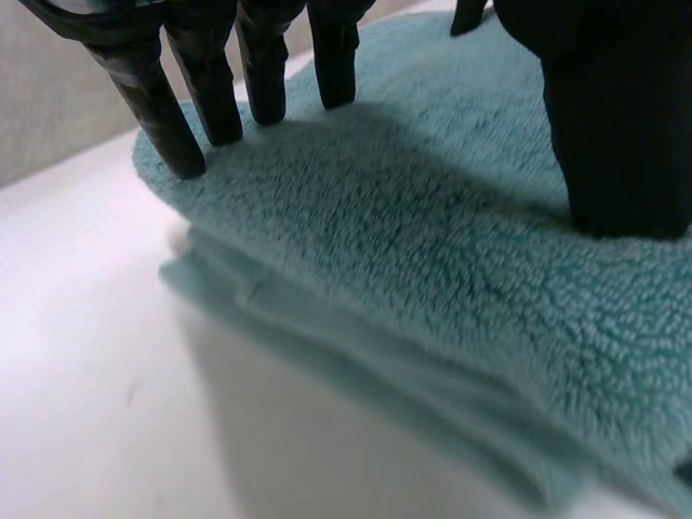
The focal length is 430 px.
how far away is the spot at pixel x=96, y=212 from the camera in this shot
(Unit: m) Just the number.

0.385

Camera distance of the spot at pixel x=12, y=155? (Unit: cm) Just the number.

51.6

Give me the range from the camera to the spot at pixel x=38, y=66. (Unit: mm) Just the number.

499

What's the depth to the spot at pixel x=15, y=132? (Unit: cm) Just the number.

51.0

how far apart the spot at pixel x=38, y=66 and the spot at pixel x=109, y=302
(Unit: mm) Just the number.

386

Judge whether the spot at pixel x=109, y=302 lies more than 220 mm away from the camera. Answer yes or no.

Yes.

